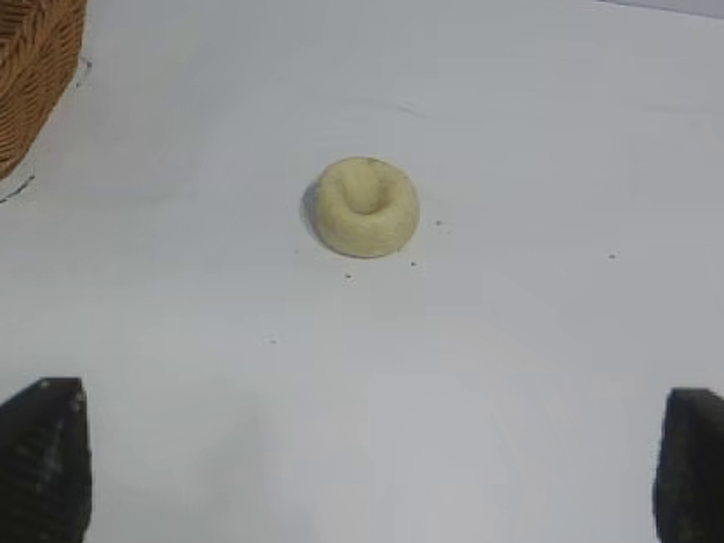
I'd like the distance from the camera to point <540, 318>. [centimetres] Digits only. 46.7
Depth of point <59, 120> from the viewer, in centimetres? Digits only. 55.3
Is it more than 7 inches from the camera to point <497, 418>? Yes
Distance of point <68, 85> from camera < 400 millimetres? No
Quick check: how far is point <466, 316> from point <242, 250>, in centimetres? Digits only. 12.7
